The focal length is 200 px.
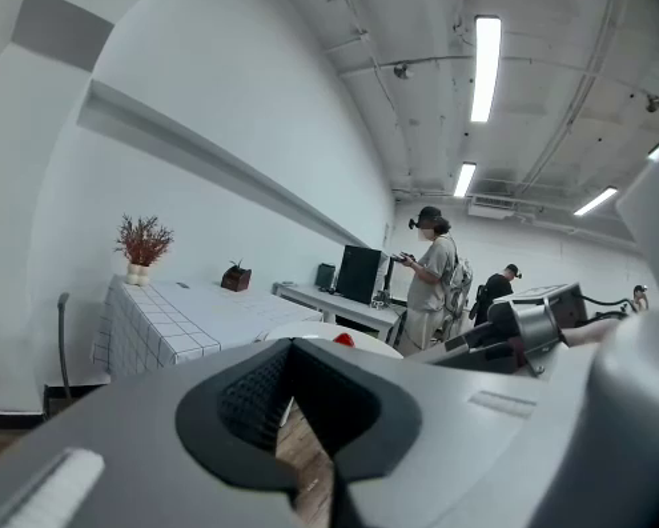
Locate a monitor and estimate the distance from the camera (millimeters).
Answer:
(356, 272), 1814 millimeters

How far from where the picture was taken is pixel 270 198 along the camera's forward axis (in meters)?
1.395

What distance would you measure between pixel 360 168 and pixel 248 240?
1.925m

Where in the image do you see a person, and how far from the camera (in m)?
(429, 272), 1.471 m

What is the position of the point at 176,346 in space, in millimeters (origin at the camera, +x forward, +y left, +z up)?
(338, 315, -184)

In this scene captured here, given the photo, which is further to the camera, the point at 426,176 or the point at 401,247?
the point at 401,247

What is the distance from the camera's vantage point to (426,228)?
5.386 ft

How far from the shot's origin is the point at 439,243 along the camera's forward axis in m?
1.466

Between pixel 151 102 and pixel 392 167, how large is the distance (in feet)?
12.717

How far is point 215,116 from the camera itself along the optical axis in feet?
2.370

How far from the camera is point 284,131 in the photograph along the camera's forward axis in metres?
1.172

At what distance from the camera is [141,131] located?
1.762ft

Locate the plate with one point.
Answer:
(304,334)

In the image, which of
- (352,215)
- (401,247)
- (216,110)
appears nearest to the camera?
(216,110)

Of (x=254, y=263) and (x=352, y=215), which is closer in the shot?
(x=254, y=263)

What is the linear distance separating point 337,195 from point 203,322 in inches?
73.16

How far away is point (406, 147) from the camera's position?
2938 millimetres

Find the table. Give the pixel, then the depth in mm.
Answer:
[176,312], 487 mm

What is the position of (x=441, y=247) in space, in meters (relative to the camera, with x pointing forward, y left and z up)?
(1.449, -0.844, 0.113)

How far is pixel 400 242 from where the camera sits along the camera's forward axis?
5073 mm

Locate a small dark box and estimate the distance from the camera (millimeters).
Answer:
(237, 279), 962 millimeters

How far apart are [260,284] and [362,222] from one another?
192.8 cm
